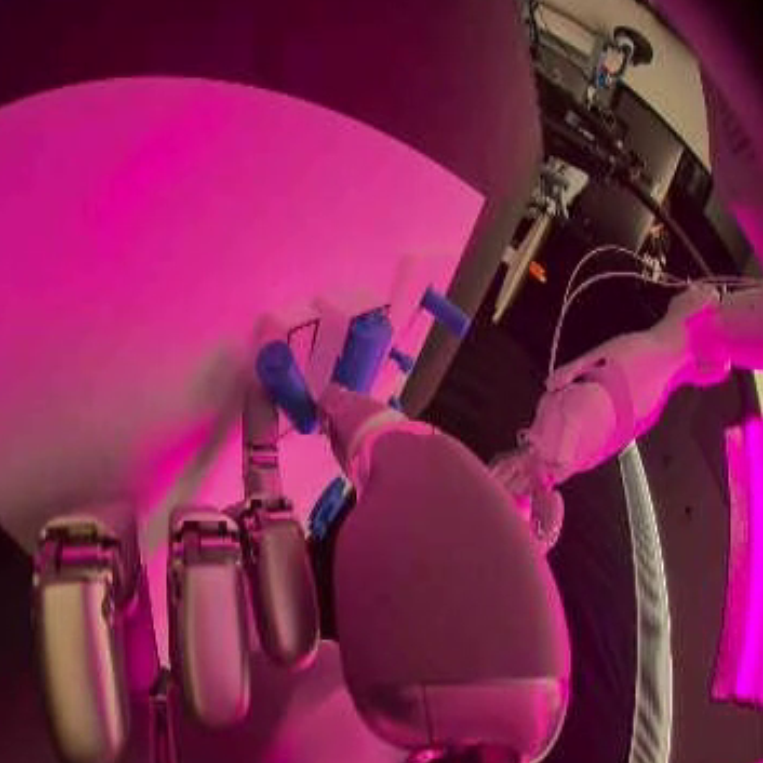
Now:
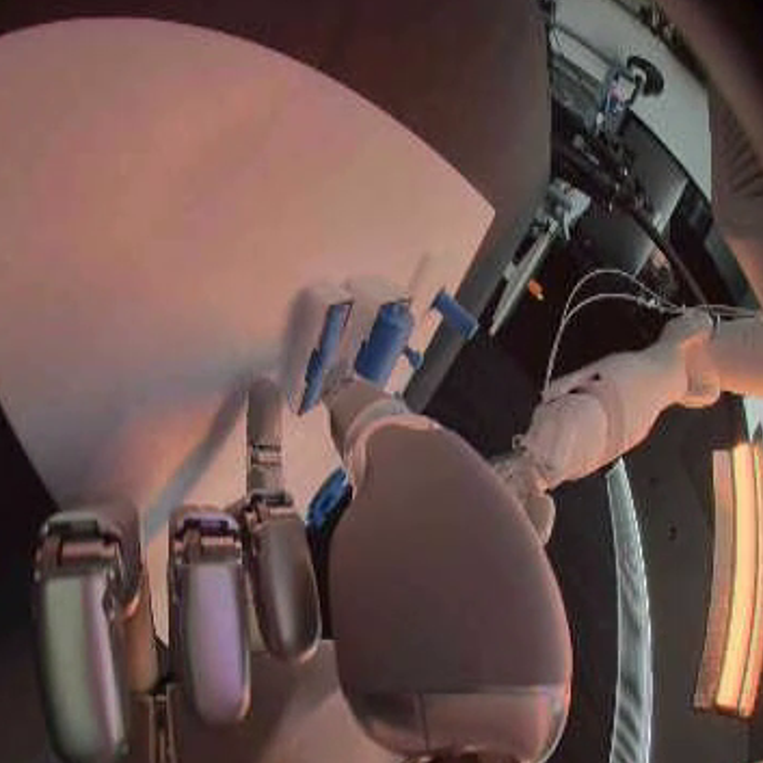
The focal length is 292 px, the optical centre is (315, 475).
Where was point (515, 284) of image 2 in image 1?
[517, 267]
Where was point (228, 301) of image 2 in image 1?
[180, 345]
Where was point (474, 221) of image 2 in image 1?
[461, 213]
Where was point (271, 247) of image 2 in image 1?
[219, 282]
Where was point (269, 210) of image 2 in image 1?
[210, 246]
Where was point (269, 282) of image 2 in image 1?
[223, 316]
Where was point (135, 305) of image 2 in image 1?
[82, 370]
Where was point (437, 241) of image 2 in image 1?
[418, 239]
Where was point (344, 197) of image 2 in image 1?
[298, 213]
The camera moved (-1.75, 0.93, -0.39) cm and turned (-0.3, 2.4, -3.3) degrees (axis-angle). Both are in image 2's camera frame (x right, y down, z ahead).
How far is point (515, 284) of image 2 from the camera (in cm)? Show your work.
In image 1: (517, 267)
Lens distortion: too large to triangulate
Depth ≈ 120.1 cm
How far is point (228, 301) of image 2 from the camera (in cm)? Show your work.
In image 1: (180, 345)
Lens distortion: too large to triangulate
Depth ≈ 9.1 cm
